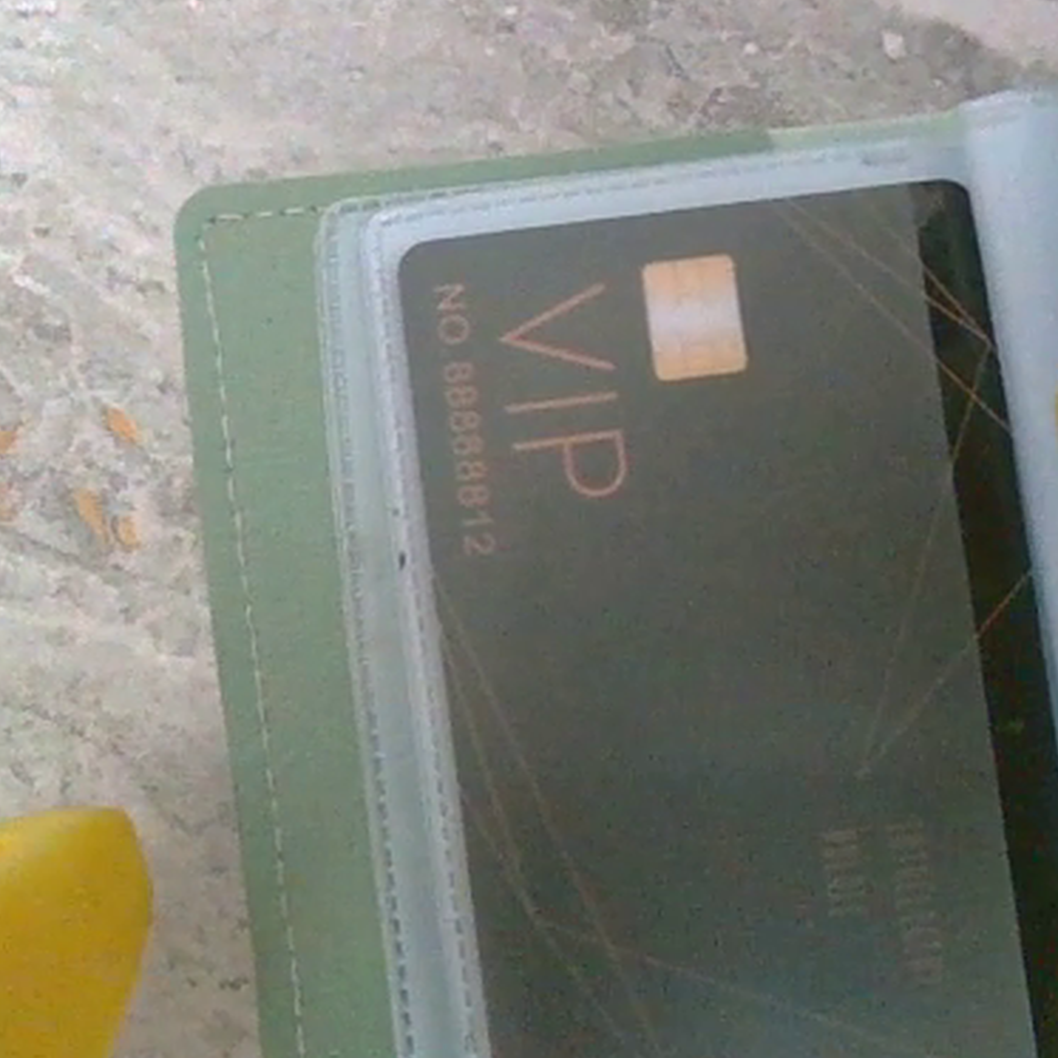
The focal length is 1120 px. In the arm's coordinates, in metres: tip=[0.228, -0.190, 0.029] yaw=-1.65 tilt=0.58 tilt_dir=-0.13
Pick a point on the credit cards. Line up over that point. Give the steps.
Credit cards: pixel (727, 713)
Spot straight below the gripper: (697, 861)
Error right in the image ≈ 0.003 m
Error up in the image ≈ 0.012 m
Image right, in the arm's axes = (cos(yaw), sin(yaw)) = (cos(-1.65), sin(-1.65)) = (-0.079, -0.997)
Image up, in the arm's axes = (-sin(yaw), cos(yaw)) = (0.997, -0.079)
Move = error right × image right + error up × image up = 0.003 × (-0.079, -0.997) + 0.012 × (0.997, -0.079) = (0.012, -0.004) m
New position = tip + move = (0.228, -0.190) + (0.012, -0.004) = (0.240, -0.194) m
Length of the move = √(0.012² + (-0.004)²) = 0.013 m
Lined up to begin with (within 0.02 m)? 0.013 < 0.02, so yes
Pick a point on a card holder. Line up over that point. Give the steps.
Card holder: pixel (273, 625)
Spot straight below the gripper: (697, 861)
Error right in the image ≈ -0.040 m
Error up in the image ≈ 0.020 m
Image right, in the arm's axes = (cos(yaw), sin(yaw)) = (cos(-1.65), sin(-1.65)) = (-0.079, -0.997)
Image up, in the arm's axes = (-sin(yaw), cos(yaw)) = (0.997, -0.079)
Move = error right × image right + error up × image up = -0.040 × (-0.079, -0.997) + 0.020 × (0.997, -0.079) = (0.023, 0.038) m
New position = tip + move = (0.228, -0.190) + (0.023, 0.038) = (0.251, -0.152) m
Length of the move = √(0.023² + 0.038²) = 0.044 m
Lined up to begin with (within 0.02 m)? 0.044 ≥ 0.02, so no
